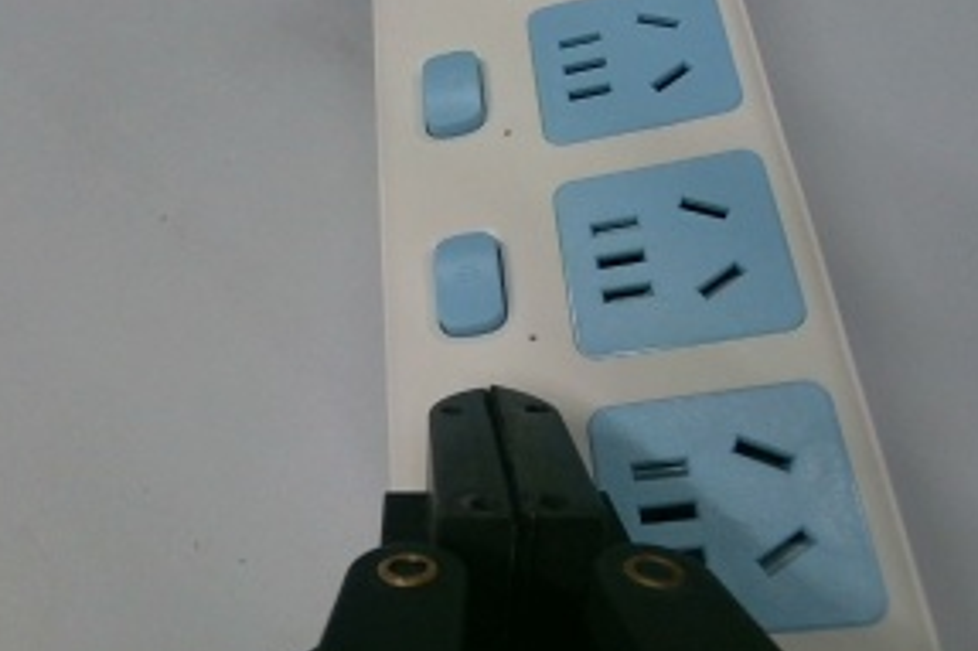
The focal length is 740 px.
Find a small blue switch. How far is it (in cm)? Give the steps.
Location: (468, 250)
Endpoints: (438, 287), (503, 281)
Size in pixels = √((503 - 438)² + (287 - 281)²) = 65 px
Actual size ≈ 1.1 cm
Distance = focal length · actual size / size in pixels = 740 · 1.1 / 65 = 12.5 cm
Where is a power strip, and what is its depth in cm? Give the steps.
Location: (604, 277)
Endpoints: (390, 415), (831, 284)
Size in pixels = √((831 - 390)² + (415 - 284)²) = 460 px
Actual size ≈ 7.0 cm
Distance = focal length · actual size / size in pixels = 740 · 7.0 / 460 = 11.3 cm
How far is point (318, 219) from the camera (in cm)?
17.3
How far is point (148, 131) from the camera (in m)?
0.199
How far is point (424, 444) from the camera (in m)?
0.098
